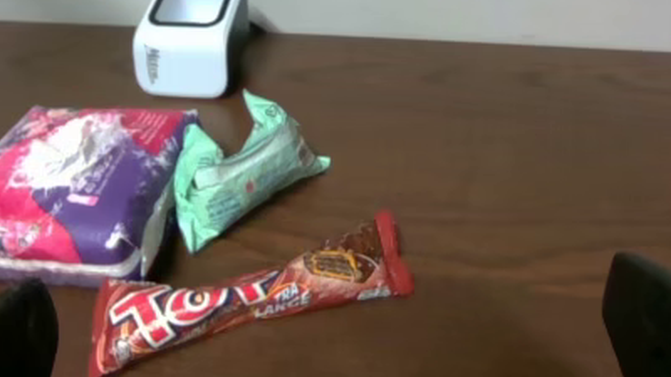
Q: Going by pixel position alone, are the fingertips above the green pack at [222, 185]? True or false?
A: False
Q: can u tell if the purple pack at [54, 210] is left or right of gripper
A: Left
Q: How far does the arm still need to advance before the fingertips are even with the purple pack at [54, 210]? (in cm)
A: 16.9 cm
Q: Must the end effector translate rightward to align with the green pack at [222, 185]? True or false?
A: False
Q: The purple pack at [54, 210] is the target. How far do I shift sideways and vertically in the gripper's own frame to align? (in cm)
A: 14.0 cm left, 9.4 cm down
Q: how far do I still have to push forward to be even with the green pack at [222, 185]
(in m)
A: 0.209 m
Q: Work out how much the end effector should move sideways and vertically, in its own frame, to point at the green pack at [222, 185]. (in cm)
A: 5.7 cm left, 10.2 cm down
